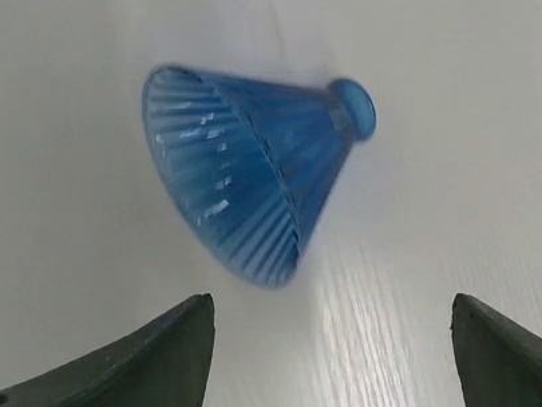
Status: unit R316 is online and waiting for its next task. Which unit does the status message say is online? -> R316
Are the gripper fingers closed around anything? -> No, they are apart and empty.
Would the gripper still be short of the blue ribbed cone dripper at (246, 168) after advancing 2 inches in the direction it points? (yes/no) -> Yes
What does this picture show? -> A blue, see-through cone-shaped object with ridges lies on its side on a pale, shiny surface, with two dark gripper fingers at the bottom edge.
Tell me which way, left or right, the TCP should go for the blue ribbed cone dripper at (246, 168). Tell me briefly. -> Left, that's it.
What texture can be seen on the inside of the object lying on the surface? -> Straight raised ridges
